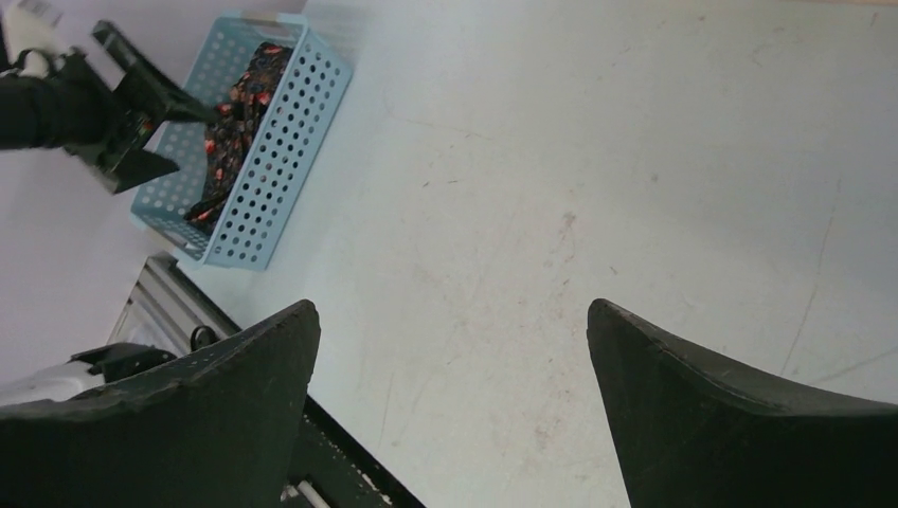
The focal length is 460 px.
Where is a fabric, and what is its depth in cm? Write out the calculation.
Position in the image: (232, 131)
Edges: (190, 224), (270, 44)
Apparent size = sqrt((270 - 190)**2 + (224 - 44)**2) = 197 px
Actual size ~ 25.9 cm
Distance from the camera = focal length * actual size / apparent size = 460 * 25.9 / 197 = 60.5 cm
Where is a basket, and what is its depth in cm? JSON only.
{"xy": [241, 243], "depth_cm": 50.6}
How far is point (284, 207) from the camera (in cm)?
53.6
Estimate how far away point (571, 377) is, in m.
0.343
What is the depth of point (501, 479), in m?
0.352
